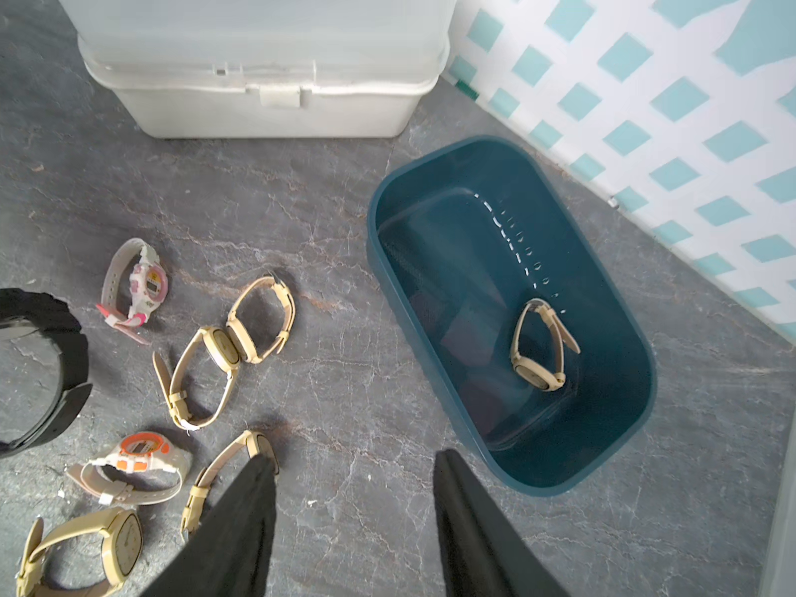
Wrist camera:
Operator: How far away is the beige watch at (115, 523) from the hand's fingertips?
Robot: 21.2 centimeters.
